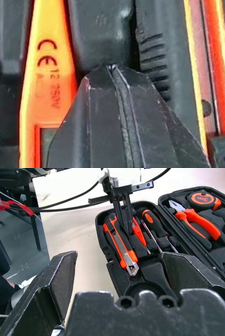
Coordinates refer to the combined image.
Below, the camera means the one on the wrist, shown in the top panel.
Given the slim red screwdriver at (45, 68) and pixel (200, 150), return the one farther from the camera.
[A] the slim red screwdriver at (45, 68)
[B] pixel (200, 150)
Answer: [A] the slim red screwdriver at (45, 68)
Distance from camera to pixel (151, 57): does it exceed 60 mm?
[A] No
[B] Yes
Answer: [B] Yes
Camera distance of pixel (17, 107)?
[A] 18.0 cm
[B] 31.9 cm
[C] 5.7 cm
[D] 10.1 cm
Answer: [D] 10.1 cm
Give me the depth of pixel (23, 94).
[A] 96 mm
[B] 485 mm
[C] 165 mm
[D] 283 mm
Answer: [A] 96 mm
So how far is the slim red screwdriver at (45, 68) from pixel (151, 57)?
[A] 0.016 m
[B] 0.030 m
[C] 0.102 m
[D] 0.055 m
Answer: [B] 0.030 m
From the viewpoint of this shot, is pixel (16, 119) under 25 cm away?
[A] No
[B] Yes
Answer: [B] Yes
